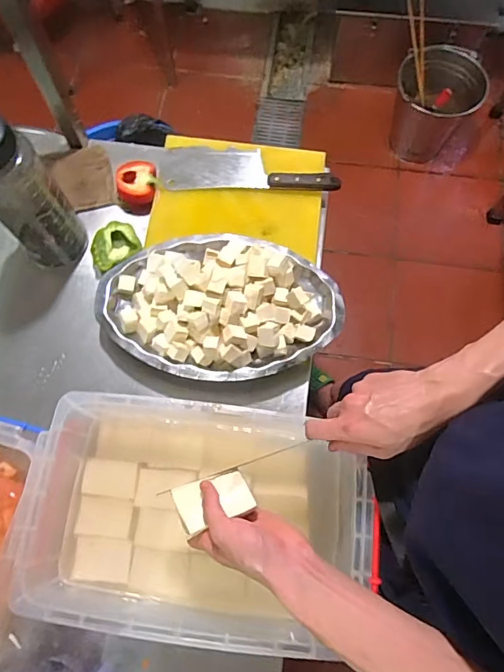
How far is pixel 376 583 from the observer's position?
0.476 m

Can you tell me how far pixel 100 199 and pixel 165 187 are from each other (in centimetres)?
12.1

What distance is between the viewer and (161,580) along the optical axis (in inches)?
22.52

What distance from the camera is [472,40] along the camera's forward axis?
1.667 metres

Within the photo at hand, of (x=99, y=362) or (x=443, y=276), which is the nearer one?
(x=99, y=362)

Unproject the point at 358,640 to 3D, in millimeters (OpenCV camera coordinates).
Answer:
(87, 248, 366)

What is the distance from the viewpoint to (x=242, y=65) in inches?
74.33

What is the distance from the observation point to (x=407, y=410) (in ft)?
1.411

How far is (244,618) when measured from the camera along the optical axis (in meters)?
0.530

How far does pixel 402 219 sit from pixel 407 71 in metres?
0.512

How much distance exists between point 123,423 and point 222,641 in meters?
0.294

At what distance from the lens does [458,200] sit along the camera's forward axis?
1.742 m

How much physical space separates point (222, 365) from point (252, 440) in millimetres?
123

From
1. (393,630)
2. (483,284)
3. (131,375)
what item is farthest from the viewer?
(483,284)

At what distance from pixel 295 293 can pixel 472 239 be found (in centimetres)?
132.6

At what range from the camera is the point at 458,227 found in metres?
1.718

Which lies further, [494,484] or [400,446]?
[400,446]

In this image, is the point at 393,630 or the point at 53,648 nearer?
the point at 393,630

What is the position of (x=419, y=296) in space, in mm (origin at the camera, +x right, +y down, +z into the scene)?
(652, -154, 1751)

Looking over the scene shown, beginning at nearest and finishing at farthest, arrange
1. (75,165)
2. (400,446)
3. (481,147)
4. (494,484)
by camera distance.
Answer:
(494,484), (400,446), (75,165), (481,147)

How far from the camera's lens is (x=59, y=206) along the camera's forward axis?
0.689 metres

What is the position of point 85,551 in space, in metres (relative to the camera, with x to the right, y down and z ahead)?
(-0.217, 0.281, 0.587)

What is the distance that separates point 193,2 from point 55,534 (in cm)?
212.6
